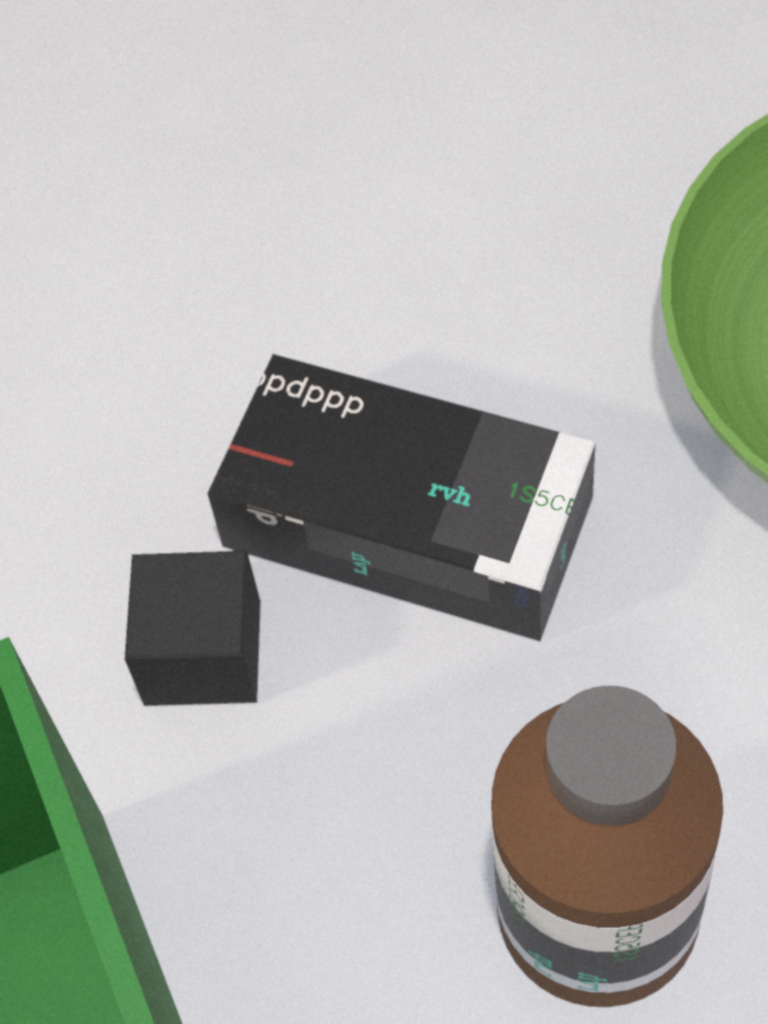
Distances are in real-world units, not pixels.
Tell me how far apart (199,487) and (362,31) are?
0.655ft

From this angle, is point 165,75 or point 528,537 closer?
point 528,537

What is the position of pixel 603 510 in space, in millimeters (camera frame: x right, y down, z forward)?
(69, 0, 627)

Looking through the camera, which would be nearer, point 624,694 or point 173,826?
point 624,694

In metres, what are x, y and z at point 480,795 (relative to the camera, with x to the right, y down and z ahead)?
(0.028, 0.083, 0.583)

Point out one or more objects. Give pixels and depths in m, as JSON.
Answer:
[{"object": "cube", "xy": [193, 628], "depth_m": 0.578}, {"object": "bottle", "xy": [603, 846], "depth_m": 0.471}]

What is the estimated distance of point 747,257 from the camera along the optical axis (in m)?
0.65

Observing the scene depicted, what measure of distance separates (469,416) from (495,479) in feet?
0.08

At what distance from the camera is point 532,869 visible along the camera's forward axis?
0.48 meters

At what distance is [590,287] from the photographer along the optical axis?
0.67 m

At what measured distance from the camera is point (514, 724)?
1.946ft

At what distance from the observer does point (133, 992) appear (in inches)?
17.24

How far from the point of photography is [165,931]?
569 mm

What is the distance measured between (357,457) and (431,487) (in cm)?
2.5

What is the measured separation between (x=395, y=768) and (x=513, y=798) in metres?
0.11

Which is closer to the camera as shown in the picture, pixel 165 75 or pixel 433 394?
pixel 433 394

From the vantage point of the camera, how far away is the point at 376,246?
2.247 feet

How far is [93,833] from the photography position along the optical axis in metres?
0.50
